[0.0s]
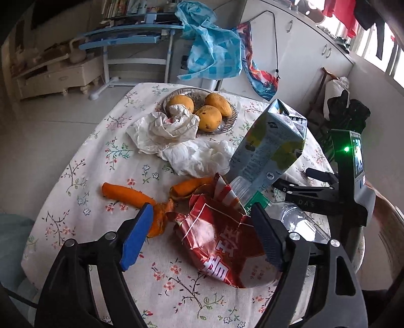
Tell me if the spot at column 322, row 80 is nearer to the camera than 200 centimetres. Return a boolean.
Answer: True
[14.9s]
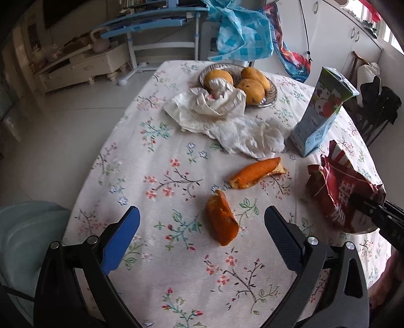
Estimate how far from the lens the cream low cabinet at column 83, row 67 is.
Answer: Estimated at 93.6 centimetres.
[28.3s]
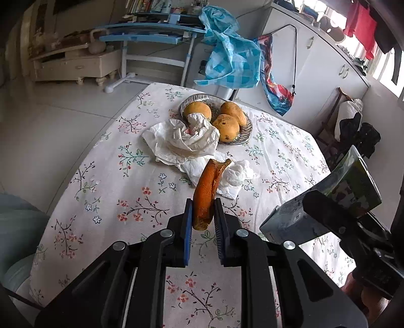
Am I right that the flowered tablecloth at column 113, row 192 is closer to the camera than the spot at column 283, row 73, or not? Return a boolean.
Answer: True
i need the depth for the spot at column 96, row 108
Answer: I'd estimate 89.0 centimetres.
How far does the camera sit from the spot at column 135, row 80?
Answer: Somewhere near 121.2 centimetres.
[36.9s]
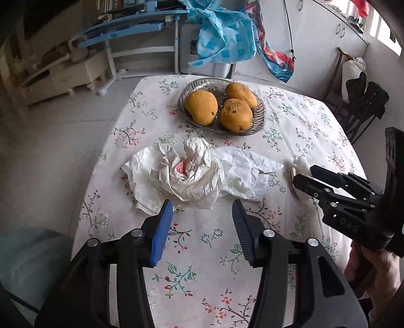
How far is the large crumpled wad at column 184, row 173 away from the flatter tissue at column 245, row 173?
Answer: I'd say 7.5 centimetres.
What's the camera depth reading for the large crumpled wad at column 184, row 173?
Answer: Around 15.5 centimetres.
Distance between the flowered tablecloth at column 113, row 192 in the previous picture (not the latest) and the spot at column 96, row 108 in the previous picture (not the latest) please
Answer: About 106.5 centimetres.
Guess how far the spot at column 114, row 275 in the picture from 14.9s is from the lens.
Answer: Estimated at 10.1 centimetres.
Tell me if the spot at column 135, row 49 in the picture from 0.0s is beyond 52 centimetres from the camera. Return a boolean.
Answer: True
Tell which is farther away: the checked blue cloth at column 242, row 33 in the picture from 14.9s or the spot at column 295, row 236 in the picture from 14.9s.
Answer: The checked blue cloth at column 242, row 33 in the picture from 14.9s is further away.
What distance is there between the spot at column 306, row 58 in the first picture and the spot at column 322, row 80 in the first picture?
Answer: I get 28.9 centimetres.
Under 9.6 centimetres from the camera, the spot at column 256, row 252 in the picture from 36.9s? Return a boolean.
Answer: True
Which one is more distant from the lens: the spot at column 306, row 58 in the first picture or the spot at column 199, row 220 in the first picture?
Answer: That would be the spot at column 306, row 58 in the first picture.
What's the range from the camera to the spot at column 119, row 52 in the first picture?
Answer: Looks like 99.2 centimetres.
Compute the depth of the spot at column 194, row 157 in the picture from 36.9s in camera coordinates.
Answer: That's 16.1 centimetres.
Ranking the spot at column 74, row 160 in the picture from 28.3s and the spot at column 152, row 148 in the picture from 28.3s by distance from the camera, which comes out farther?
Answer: Probably the spot at column 74, row 160 in the picture from 28.3s.
